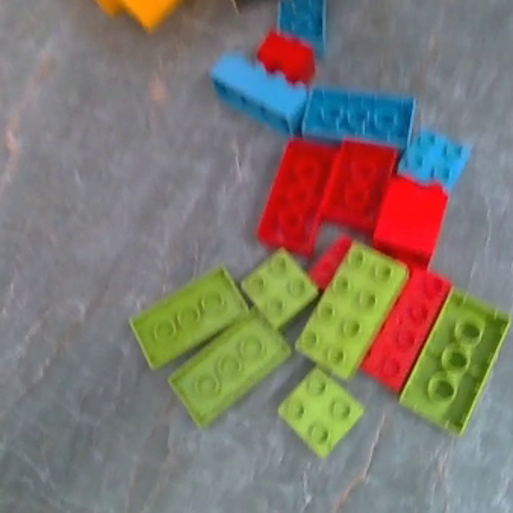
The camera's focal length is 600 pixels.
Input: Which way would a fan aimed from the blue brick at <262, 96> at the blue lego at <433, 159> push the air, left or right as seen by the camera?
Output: right
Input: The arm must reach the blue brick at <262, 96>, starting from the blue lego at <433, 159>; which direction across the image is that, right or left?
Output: left
